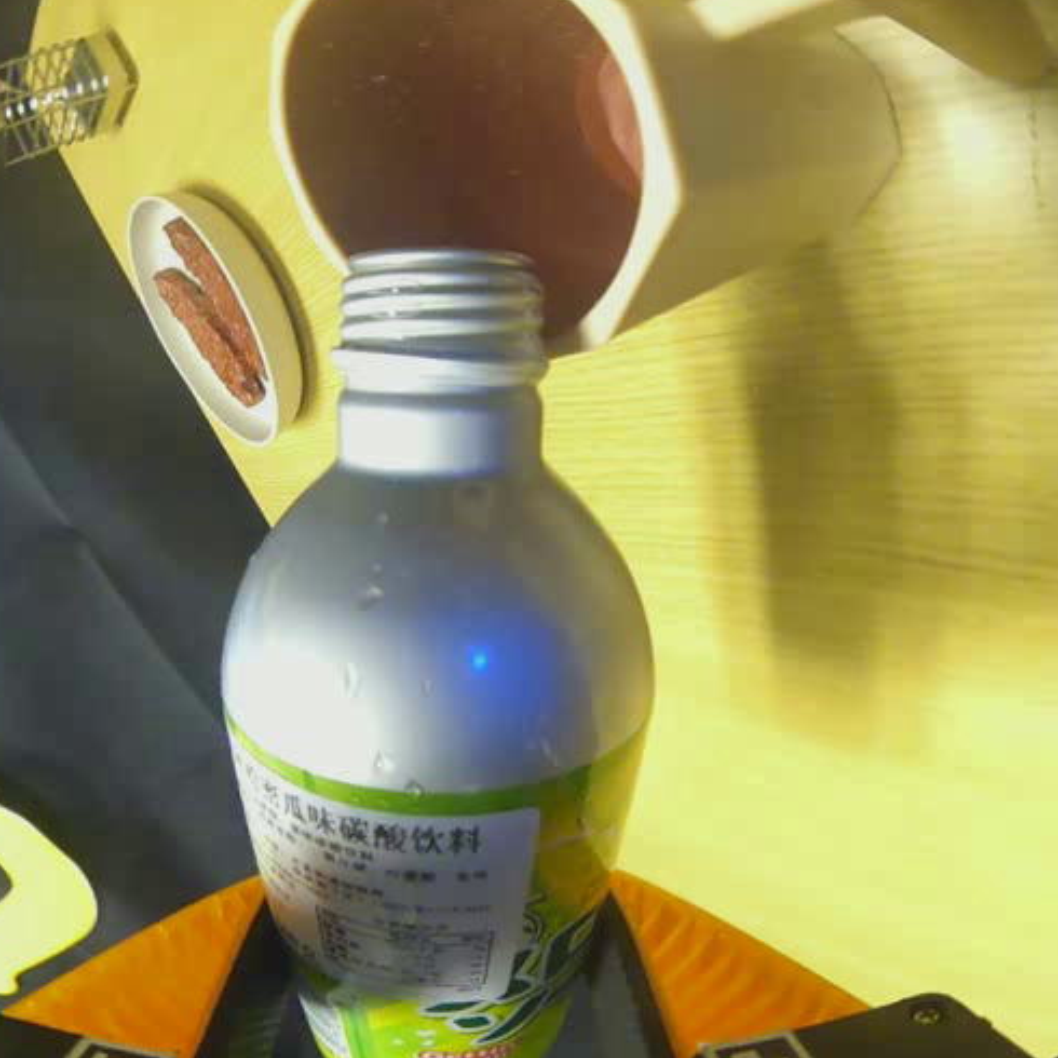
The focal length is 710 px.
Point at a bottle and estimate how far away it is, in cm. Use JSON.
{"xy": [432, 622], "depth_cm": 7.8}
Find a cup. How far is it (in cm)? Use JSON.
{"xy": [577, 115], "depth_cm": 13.6}
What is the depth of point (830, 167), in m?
0.093
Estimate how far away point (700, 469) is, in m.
0.243
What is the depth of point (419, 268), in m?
0.076
